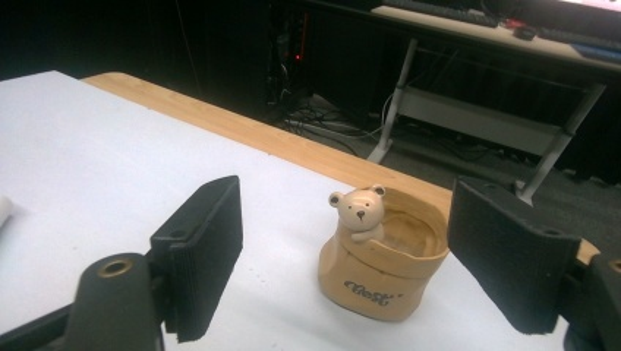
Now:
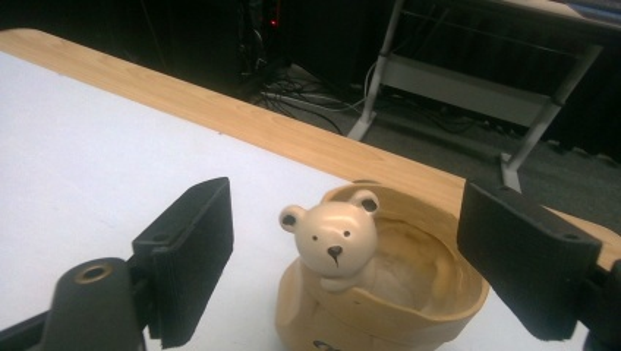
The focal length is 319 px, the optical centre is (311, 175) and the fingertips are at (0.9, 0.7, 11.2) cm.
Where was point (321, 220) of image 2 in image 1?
[353, 199]
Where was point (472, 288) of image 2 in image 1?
[444, 248]
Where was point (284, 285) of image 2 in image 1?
[324, 252]
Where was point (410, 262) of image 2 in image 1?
[409, 243]
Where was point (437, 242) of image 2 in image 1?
[426, 225]
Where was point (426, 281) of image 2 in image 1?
[420, 251]
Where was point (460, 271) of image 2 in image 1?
[439, 241]
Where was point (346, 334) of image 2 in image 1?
[365, 272]
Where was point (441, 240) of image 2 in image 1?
[429, 224]
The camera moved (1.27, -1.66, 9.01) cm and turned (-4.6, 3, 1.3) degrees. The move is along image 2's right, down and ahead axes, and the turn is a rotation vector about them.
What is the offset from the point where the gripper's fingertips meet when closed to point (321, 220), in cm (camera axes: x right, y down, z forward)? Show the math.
Same point in image 1: (353, 199)
Lens distortion: small
Without the rotation = (353, 199) rotated by (4.6, -3, -1.3) degrees = (336, 173)
Disparity in y = 173 - 220 = -47 px
Pixels from centre = 173 - 175 = -2 px
Depth = (focal length * move down - pixels from centre * move ahead) / disparity = (319 * (-1.66) - (-2) * 9.01) / (-47) = (-529.54 - (-18.02)) / (-47) = -511.52 / (-47) = 10.9 cm
Right of the camera = (x - centre x) * depth / focal length = (321 - 311) * 10.9 / 319 = 0.3 cm
Down from the camera = (y - centre y) * depth / focal length = (220 - 175) * 10.9 / 319 = 1.5 cm
Offset = (right, down, depth) - fingertips = (0.3, 1.5, 10.9) - (0.9, 0.7, 11.2) = (-0.6, 0.8, -0.3) cm
Between the fingers? yes
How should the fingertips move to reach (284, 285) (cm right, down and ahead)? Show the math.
Same point in image 1: (324, 252)
Lens distortion: small
Without the rotation = (324, 252) rotated by (4.6, -3, -1.3) degrees = (309, 225)
Disparity in y = 225 - 285 = -60 px
Pixels from centre = 225 - 175 = 50 px
Depth = (focal length * move down - pixels from centre * move ahead) / disparity = (319 * (-1.66) - 50 * 9.01) / (-60) = (-529.54 - 450.5) / (-60) = -980.04 / (-60) = 16.3 cm
Right of the camera = (x - centre x) * depth / focal length = (284 - 311) * 16.3 / 319 = -1.4 cm
Down from the camera = (y - centre y) * depth / focal length = (285 - 175) * 16.3 / 319 = 5.6 cm
Offset = (right, down, depth) - fingertips = (-1.4, 5.6, 16.3) - (0.9, 0.7, 11.2) = (-2.3, 4.9, 5.1) cm
Between the fingers? no
